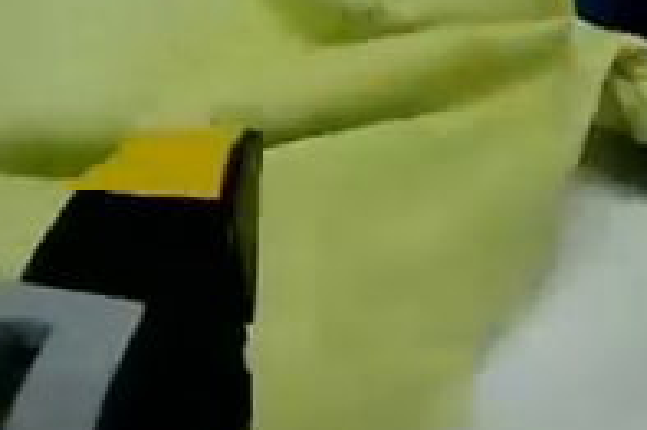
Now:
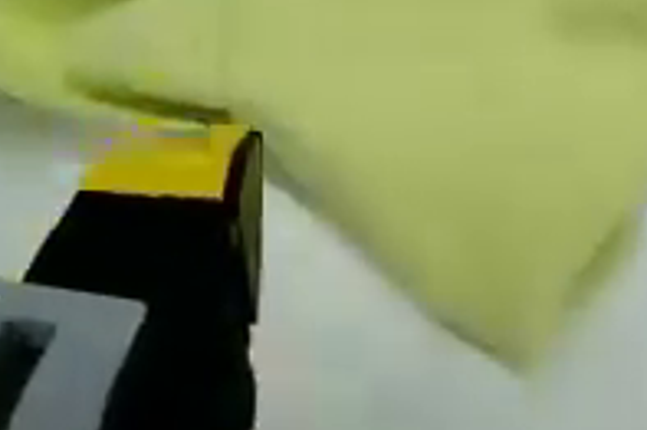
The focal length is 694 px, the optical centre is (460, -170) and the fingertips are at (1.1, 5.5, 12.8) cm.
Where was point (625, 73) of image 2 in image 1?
[384, 379]
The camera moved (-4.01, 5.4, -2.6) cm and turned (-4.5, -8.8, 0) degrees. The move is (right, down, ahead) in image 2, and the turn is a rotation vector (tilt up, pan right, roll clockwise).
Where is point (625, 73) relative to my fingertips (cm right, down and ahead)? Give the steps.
In image 1: (384, 379)
Lens distortion: too large to triangulate
Depth ≈ 15.8 cm
Right of the camera ≈ 4.0 cm
Down from the camera ≈ 5.9 cm
Offset = (right, down, depth) − fingertips = (4.0, 5.9, 15.8) − (1.1, 5.5, 12.8) = (2.9, 0.4, 3.0) cm
Between the fingers? no
